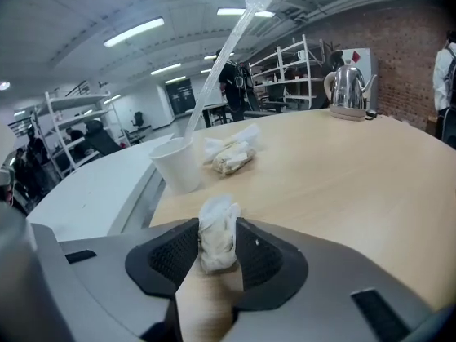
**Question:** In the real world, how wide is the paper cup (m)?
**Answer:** 0.055m

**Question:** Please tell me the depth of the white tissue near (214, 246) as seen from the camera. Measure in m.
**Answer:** 0.095m

